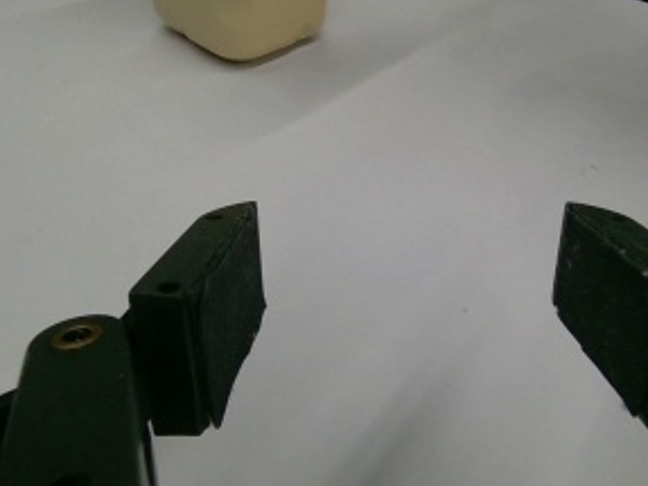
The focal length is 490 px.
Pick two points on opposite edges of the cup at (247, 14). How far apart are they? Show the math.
Real span: about 9.4 cm
Opposite edges: (159, 14), (324, 14)
Span in pixels = 324 - 159 = 165 px
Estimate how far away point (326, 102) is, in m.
0.264
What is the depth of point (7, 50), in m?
0.257
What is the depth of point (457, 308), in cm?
18.3
